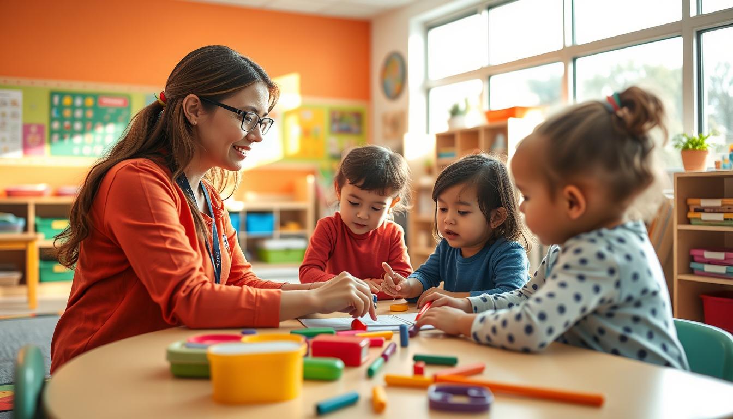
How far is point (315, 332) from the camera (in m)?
1.05
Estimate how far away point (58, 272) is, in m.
5.18
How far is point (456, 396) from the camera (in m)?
0.72
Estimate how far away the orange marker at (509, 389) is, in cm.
74.8
